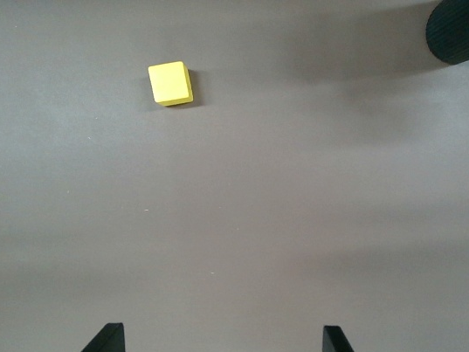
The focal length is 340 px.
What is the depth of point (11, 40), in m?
0.51
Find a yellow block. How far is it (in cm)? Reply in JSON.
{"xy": [170, 80], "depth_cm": 47.0}
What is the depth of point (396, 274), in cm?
57.7
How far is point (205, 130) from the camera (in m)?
0.53
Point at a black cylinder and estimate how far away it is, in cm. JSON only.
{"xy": [465, 30], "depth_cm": 41.3}
